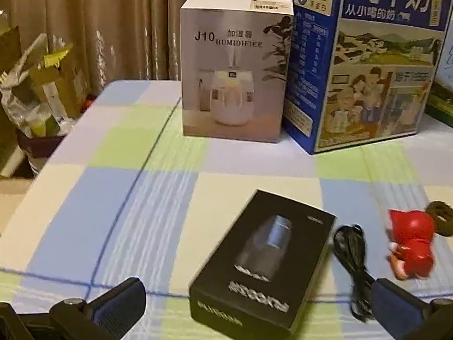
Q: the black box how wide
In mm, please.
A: 76 millimetres.
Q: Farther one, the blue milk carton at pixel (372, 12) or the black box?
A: The blue milk carton.
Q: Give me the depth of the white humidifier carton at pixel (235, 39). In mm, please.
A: 371 millimetres.
